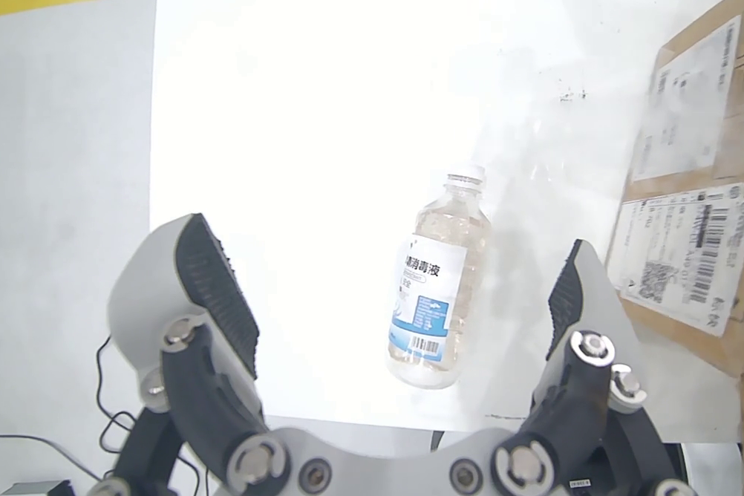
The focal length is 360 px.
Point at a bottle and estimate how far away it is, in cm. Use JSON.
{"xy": [439, 284], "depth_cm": 26.6}
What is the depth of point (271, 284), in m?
0.353
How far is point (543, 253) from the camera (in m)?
0.326
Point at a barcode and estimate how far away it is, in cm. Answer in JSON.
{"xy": [713, 237], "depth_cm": 20.3}
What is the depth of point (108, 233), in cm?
101.2
